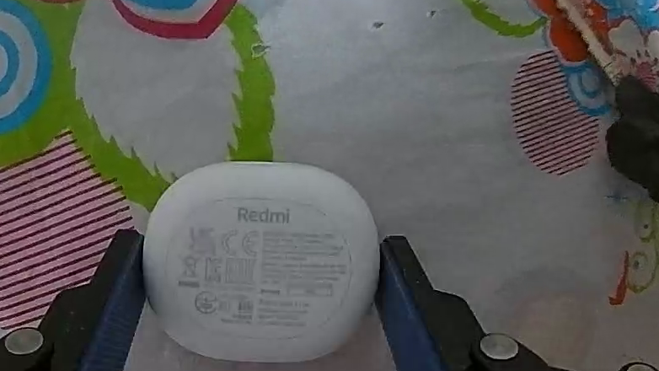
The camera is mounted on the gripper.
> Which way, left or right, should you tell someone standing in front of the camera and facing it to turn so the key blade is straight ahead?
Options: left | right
left
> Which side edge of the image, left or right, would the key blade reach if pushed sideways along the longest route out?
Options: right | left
left
